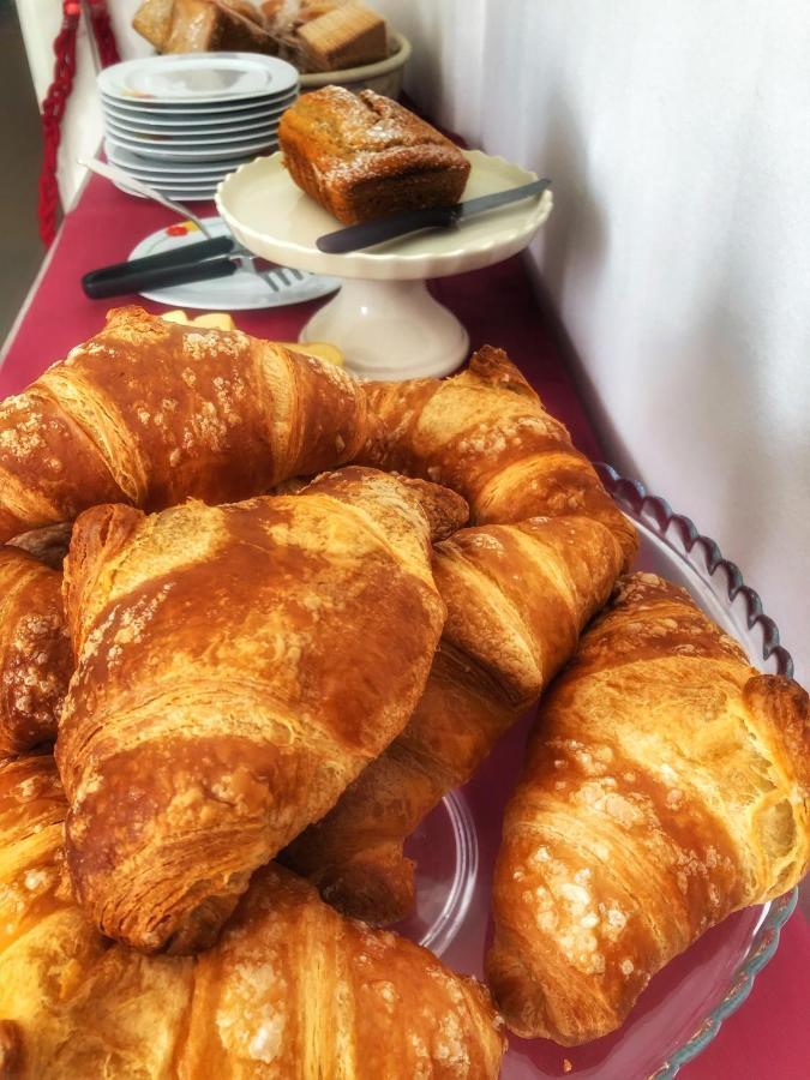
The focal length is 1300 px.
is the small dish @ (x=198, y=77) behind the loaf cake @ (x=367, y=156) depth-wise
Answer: yes
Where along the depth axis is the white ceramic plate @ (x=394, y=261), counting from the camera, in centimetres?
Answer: 97.2
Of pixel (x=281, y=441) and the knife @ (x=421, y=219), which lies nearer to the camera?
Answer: pixel (x=281, y=441)
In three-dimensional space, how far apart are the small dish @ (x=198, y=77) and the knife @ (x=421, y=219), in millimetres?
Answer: 557
